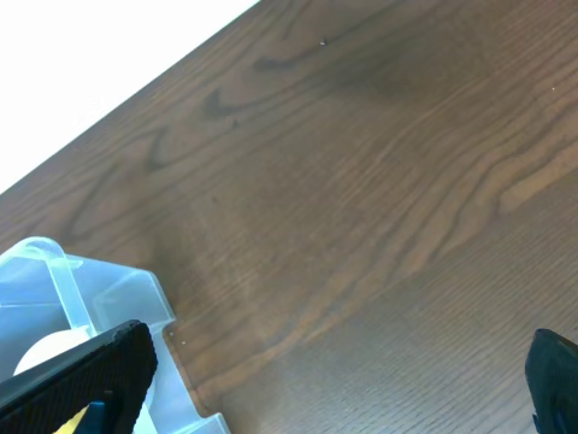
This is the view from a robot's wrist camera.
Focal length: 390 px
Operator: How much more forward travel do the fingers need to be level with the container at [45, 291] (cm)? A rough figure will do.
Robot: 22 centimetres
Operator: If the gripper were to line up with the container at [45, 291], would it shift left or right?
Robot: Left
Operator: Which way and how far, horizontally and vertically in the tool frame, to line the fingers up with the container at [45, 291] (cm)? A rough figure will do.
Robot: Left 27 centimetres / down 14 centimetres
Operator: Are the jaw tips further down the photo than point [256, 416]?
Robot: No
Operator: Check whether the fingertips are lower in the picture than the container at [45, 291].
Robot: Yes
